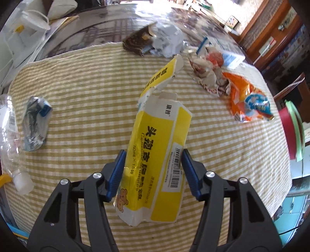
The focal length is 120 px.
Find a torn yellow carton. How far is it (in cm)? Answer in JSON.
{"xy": [155, 155], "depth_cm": 9.6}
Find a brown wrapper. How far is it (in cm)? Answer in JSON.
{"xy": [209, 75], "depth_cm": 14.9}
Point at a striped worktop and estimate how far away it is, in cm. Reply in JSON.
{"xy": [87, 81], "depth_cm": 15.2}
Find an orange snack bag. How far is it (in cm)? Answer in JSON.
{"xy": [250, 102], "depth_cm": 12.9}
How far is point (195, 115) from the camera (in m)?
0.160
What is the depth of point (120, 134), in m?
0.135
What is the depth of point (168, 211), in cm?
8.5
